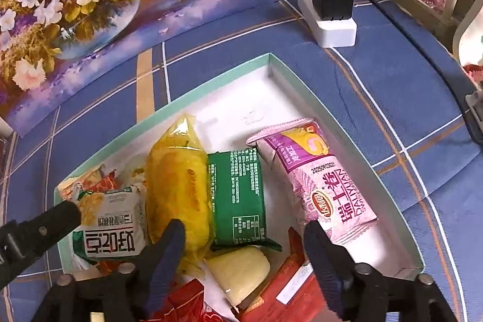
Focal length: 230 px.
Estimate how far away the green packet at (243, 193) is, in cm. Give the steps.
True size ~ 6.8 cm
Edges: (242, 150), (246, 244)
Size in the image = sqrt((246 - 242)**2 + (244 - 150)**2) = 94 px
Distance from the camera = focal length * true size / size in the image = 230 * 6.8 / 94 = 16.6 cm
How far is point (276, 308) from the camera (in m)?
0.13
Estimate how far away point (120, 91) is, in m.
0.28
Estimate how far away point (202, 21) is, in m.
0.30
